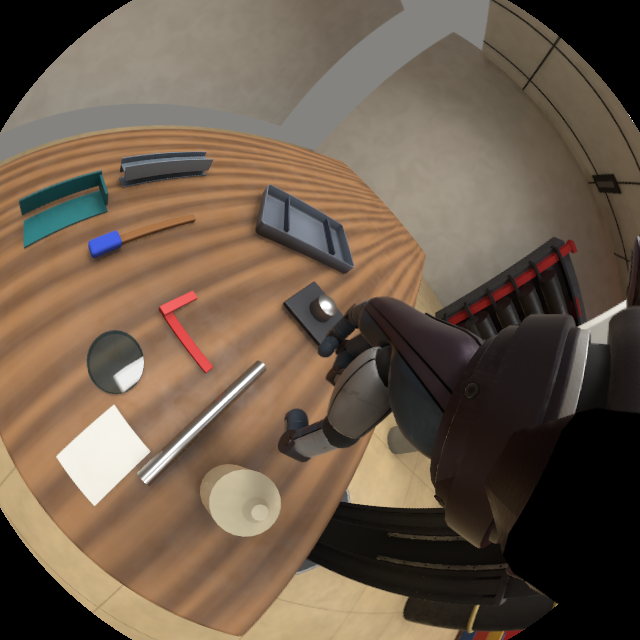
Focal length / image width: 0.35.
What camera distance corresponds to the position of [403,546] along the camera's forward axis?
0.33m

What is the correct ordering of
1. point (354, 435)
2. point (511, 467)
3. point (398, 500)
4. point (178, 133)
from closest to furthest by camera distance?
point (511, 467) → point (354, 435) → point (178, 133) → point (398, 500)

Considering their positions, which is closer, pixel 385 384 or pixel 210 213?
pixel 385 384

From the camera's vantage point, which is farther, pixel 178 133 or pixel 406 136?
pixel 406 136

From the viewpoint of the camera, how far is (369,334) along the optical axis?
0.319 feet

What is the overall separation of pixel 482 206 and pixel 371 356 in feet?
14.16

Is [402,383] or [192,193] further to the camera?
[192,193]

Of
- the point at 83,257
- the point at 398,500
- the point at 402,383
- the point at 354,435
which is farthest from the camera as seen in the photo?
the point at 398,500

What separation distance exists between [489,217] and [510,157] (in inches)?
49.10

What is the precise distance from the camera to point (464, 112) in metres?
2.01

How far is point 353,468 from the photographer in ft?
0.86

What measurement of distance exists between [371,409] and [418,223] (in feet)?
13.90

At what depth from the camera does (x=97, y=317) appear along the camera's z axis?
14.9 cm

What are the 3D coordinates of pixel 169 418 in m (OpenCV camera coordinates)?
(-0.143, 0.093, 0.164)

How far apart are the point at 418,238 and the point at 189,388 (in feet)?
13.93

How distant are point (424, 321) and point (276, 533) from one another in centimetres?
25.9

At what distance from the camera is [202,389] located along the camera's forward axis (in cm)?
20.1

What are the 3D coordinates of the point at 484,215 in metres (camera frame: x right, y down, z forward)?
(2.827, -1.796, 2.819)

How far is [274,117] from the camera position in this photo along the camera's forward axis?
3.39 metres

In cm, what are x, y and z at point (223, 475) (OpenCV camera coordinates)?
(-6.7, 10.8, 11.9)

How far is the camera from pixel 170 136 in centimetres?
33.0

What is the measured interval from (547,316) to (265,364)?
0.27 m

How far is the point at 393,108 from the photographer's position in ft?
8.36
